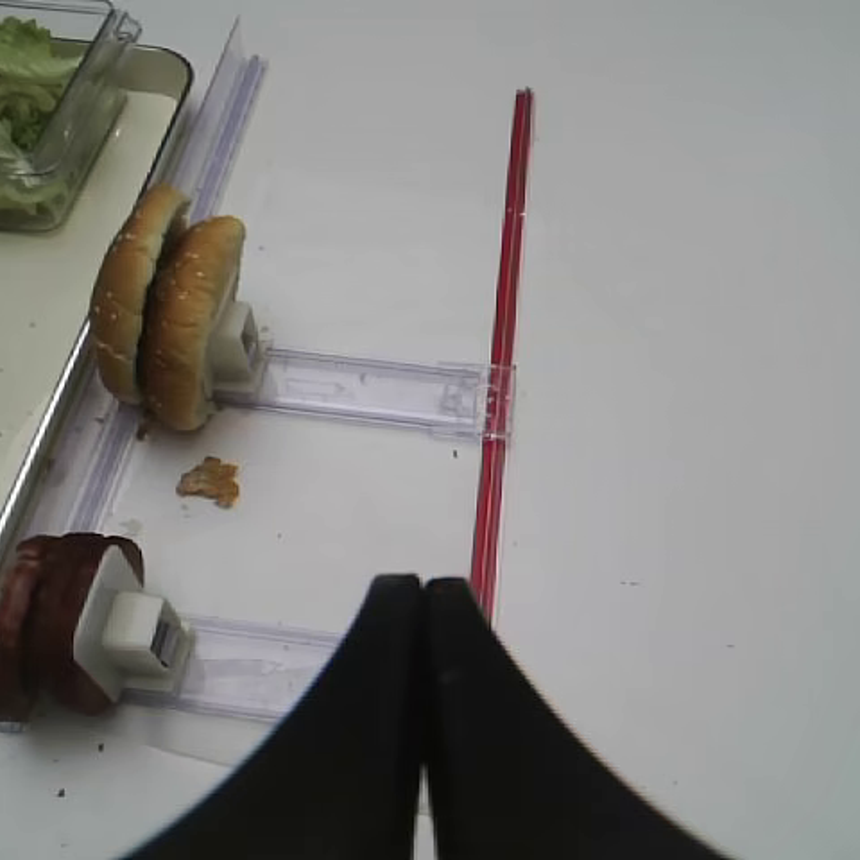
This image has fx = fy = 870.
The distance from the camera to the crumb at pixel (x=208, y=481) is 30.1cm.
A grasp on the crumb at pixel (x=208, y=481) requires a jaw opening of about 2.0cm.
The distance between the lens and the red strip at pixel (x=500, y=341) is 34.0cm.
